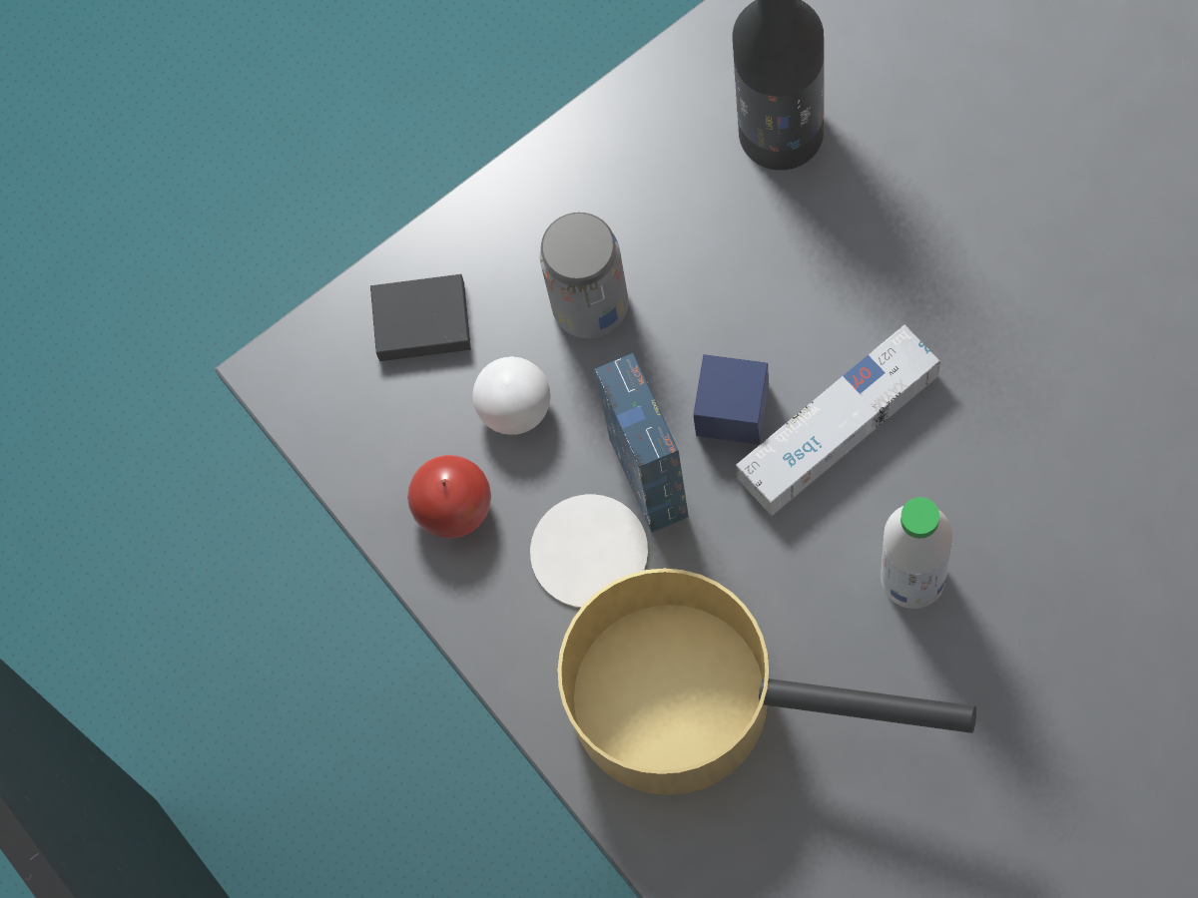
Depth of the coaster seen at (586, 547) from the viewer in feet? Roughly is fine.

8 feet

Depth of the block seen at (731, 399) from the viewer in feet? Roughly is fine.

8 feet

Depth of the bottle seen at (915, 554) from the viewer in feet? Roughly is fine.

7 feet

Depth of the box seen at (420, 317) from the viewer in feet? Roughly is fine.

8 feet

Depth of point (794, 145) from the viewer in feet? Roughly is fine.

8 feet

Depth of point (495, 409) from the viewer in feet? Roughly is fine.

8 feet

